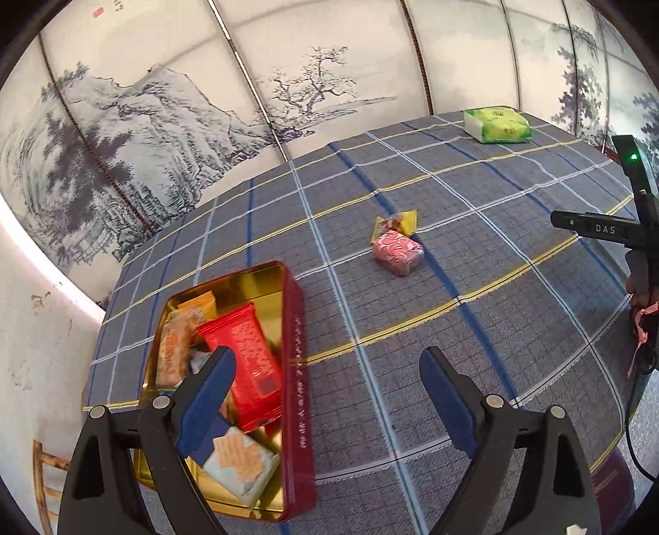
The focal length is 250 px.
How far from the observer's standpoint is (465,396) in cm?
7.1

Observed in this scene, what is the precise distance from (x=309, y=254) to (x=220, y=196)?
391 millimetres

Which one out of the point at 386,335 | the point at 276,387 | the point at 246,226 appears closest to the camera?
the point at 276,387

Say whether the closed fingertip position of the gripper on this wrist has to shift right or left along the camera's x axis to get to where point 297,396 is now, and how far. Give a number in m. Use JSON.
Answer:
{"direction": "left", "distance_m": 0.024}

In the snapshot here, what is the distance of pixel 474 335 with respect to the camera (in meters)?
0.192

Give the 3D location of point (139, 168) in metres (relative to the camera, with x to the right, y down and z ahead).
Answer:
(-0.551, -0.326, 0.534)

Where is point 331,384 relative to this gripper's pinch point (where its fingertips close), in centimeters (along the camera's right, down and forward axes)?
(0.3, 5.6, 7.8)

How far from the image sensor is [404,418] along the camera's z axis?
17.1cm

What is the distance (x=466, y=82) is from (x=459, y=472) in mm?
989

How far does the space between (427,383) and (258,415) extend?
0.152m

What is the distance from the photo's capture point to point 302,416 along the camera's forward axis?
7.10 inches

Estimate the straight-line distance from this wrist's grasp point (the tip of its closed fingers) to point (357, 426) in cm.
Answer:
9.8

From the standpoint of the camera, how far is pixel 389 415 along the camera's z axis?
17.6cm

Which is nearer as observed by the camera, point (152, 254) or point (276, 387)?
point (276, 387)

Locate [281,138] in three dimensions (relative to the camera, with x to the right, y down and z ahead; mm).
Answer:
(-136, -411, 644)

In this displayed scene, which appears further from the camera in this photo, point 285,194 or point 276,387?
point 285,194

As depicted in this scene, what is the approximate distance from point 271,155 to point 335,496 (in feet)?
2.526

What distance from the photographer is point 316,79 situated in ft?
1.750

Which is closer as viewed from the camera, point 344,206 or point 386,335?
point 386,335

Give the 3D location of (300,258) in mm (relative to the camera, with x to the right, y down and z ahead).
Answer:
(-35, -28, 325)

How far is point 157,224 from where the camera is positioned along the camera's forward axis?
26.50 inches

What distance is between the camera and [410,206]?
1.066 ft

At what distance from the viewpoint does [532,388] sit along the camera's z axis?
5.61 inches

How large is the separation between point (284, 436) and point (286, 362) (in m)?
0.057

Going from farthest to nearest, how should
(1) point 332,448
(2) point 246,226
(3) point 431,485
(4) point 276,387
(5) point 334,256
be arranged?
(2) point 246,226
(5) point 334,256
(4) point 276,387
(1) point 332,448
(3) point 431,485

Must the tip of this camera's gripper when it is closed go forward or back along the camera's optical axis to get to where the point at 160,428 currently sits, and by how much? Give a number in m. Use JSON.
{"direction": "back", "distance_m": 0.076}

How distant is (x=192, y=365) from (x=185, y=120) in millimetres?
642
